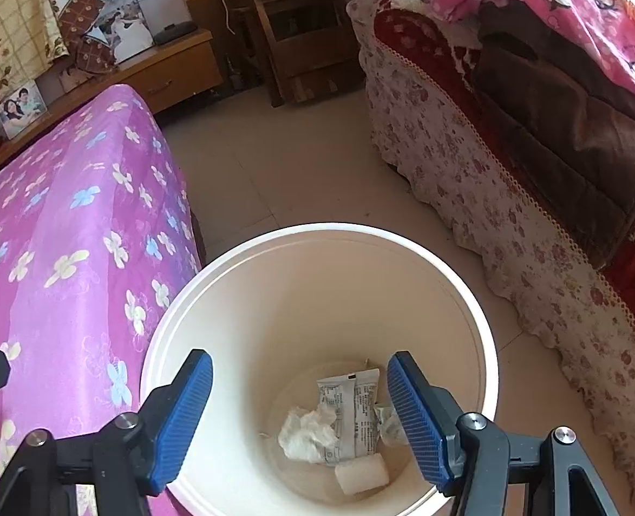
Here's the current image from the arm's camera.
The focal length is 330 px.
At what distance from the camera does pixel 244,437 appear? No need to be exact. 34 cm
Which is farther out, the printed wrapper @ 354,412 or the sofa @ 481,188? the sofa
The white bucket @ 319,231 — depth? No need to be exact. 29 cm
How far off is the small white block @ 362,475 from whoever took this picture? No need to be exact. 34 cm
what's the real distance the small white block @ 362,475 to the sofa @ 481,188
No need to be exact. 45 cm
Can you tell how far pixel 414,91 is from the camera? No need to be exact. 54 cm
